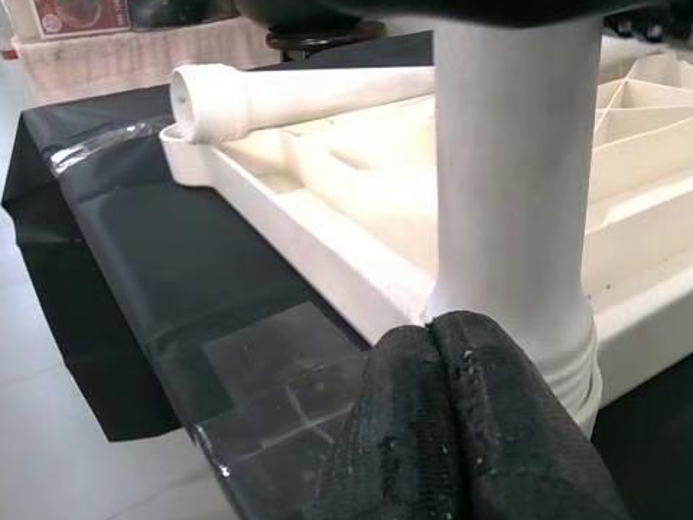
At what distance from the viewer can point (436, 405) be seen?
0.215ft

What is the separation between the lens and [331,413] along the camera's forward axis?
18.2 cm

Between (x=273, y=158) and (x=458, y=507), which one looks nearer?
(x=458, y=507)

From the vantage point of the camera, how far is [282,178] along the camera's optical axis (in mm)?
335

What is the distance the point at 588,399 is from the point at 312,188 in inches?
8.17

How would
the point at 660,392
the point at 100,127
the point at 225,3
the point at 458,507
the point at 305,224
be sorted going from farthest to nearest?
the point at 225,3 → the point at 100,127 → the point at 305,224 → the point at 660,392 → the point at 458,507

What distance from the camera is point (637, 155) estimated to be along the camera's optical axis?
264 millimetres

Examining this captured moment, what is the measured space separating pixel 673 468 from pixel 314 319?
131mm

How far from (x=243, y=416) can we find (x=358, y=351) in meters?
0.046

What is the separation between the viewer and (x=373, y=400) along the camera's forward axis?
69mm

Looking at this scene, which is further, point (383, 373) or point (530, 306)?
point (530, 306)

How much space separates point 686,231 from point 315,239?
0.435ft

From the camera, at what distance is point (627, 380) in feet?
0.563

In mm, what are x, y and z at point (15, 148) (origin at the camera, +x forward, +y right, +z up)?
(577, -304, 102)

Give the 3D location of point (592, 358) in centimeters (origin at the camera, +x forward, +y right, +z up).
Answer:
(15.1, 6.5, -2.6)

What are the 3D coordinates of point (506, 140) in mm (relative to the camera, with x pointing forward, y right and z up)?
(120, 33, 24)

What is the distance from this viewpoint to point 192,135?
1.073 ft

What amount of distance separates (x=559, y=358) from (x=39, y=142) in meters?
0.452

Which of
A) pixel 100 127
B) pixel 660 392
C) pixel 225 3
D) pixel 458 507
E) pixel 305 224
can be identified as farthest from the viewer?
pixel 225 3

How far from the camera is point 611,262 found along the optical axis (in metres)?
0.184

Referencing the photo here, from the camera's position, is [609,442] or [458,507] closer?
[458,507]

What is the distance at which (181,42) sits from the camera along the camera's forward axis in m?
0.812

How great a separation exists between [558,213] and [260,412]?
0.364ft
